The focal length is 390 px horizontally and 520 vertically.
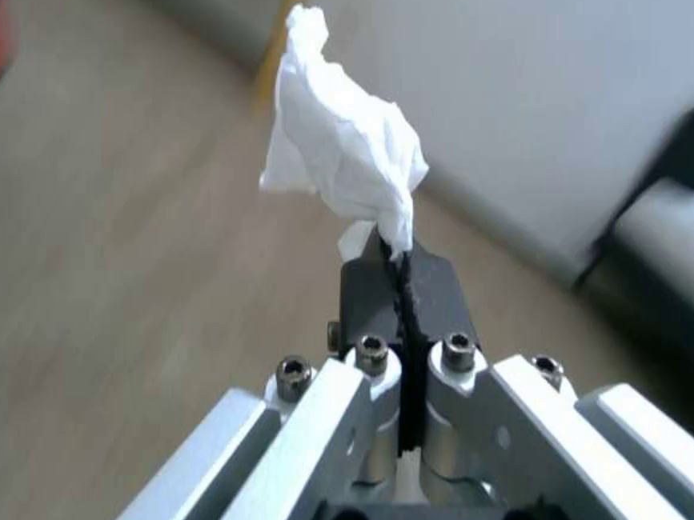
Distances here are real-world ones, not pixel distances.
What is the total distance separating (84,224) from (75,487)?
0.23 meters

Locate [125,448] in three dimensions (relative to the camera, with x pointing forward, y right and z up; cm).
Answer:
(34.1, -19.2, -12.2)

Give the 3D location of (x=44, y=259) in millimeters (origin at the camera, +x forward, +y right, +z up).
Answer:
(400, -307, 0)

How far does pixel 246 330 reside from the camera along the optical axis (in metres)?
0.47

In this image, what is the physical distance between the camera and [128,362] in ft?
1.26

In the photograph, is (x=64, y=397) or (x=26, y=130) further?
(x=26, y=130)

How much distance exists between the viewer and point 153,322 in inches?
16.48

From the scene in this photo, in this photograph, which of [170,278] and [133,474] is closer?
[133,474]

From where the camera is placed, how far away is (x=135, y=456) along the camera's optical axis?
1.121 ft

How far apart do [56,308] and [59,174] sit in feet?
0.50

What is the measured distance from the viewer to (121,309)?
0.41 metres

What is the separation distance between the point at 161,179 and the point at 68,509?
0.33 m

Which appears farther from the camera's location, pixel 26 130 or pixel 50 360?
pixel 26 130

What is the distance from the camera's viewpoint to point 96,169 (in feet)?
1.63

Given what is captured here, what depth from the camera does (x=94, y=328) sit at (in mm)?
386

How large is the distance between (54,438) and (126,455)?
54 millimetres

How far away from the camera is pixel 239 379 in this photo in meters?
0.43
